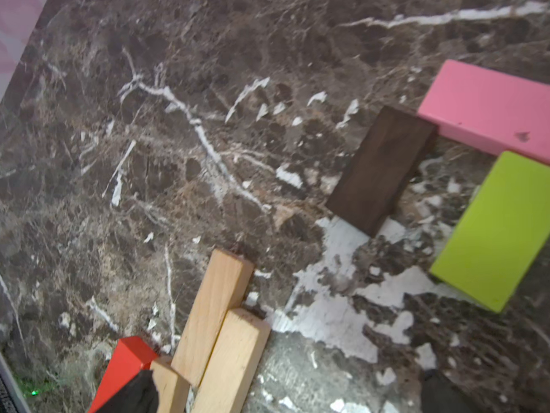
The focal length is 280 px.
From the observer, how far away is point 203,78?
0.237 meters

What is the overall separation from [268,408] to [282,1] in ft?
0.837

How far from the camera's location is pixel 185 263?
207 mm

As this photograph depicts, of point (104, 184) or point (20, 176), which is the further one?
point (20, 176)

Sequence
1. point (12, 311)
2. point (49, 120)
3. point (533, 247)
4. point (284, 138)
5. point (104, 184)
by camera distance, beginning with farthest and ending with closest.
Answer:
point (49, 120) → point (12, 311) → point (104, 184) → point (284, 138) → point (533, 247)

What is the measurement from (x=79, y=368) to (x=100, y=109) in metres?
0.220

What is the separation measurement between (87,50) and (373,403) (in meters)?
0.398

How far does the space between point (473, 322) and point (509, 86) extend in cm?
10.2

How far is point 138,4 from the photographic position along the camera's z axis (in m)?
0.297

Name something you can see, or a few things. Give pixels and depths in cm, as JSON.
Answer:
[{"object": "red wooden block", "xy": [123, 365], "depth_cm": 19.4}, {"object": "lime-green wooden block", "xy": [505, 232], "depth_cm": 11.6}, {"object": "pink wooden block", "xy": [505, 112], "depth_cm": 12.6}]

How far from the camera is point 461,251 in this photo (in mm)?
121

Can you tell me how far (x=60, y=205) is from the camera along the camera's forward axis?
11.32 inches

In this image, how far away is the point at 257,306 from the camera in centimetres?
17.5

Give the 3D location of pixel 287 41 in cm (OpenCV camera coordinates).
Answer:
(0.9, -10.8, 20.7)

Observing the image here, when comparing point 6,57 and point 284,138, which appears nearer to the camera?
point 284,138

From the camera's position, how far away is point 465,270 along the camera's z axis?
11.9 cm

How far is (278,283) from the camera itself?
172 millimetres

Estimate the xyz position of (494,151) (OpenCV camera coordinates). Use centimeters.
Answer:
(10.5, -2.4, 13.3)
